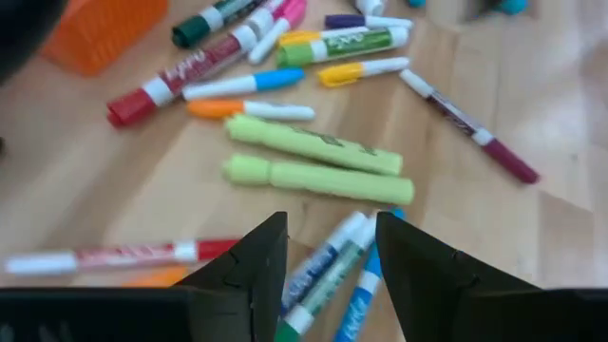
[request] A scan reads the image's pixels row by row starting from the top. Which does it reach first, the light green marker seen at (359, 43) or the yellow-green marker seen at (286, 138)?
[reply] The light green marker
[request] Does the part of the orange bin seen at (102, 27) lie within pixel columns width / 2 to width?
[reply] No
[request] If the red marker seen at (469, 127) got shoved toward the yellow-green marker seen at (286, 138), would it move to the right from the camera's view?
[reply] No
[request] If the image were flipped vertically, which would be further left, the yellow-green marker seen at (286, 138) or the red marker seen at (469, 127)?
[reply] The yellow-green marker
